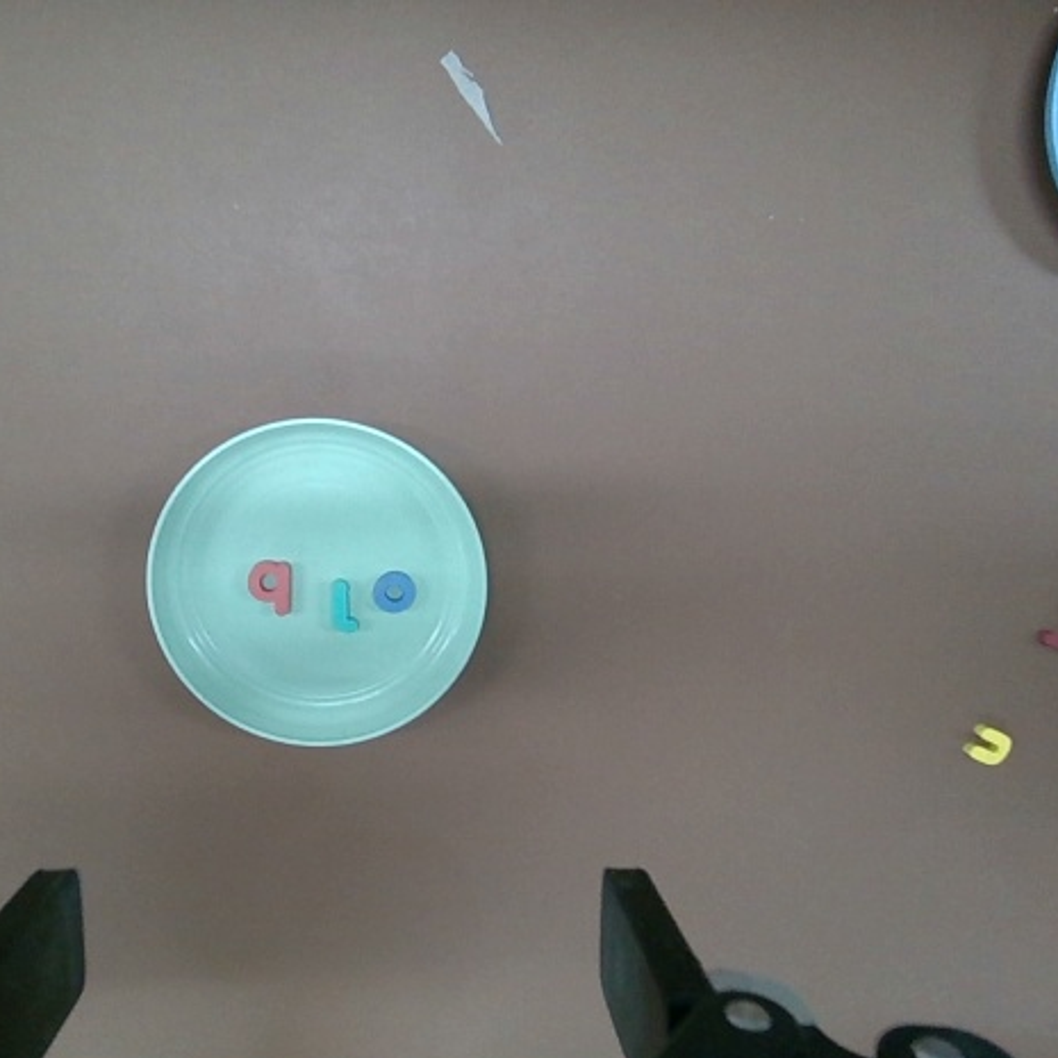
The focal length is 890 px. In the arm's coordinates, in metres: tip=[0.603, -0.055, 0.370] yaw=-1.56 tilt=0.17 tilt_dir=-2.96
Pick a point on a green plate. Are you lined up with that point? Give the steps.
Green plate: pixel (335, 501)
Going straight down, the gripper lands at: (363, 503)
Offset right in the image ≈ -0.016 m
Offset up in the image ≈ 0.001 m
Image right, in the arm's axes = (cos(yaw), sin(yaw)) = (cos(-1.56), sin(-1.56)) = (0.011, -1.000)
Image up, in the arm's axes = (-sin(yaw), cos(yaw)) = (1.000, 0.011)
Move = offset right · image right + offset up · image up = -0.016 · (0.011, -1.000) + 0.001 · (1.000, 0.011) = (0.001, 0.016) m
New position = tip + move = (0.603, -0.055) + (0.001, 0.016) = (0.604, -0.039) m
Distance to move = √(0.001² + 0.016²) = 0.016 m
Lined up (within 0.02 m)? 0.016 < 0.02, so yes
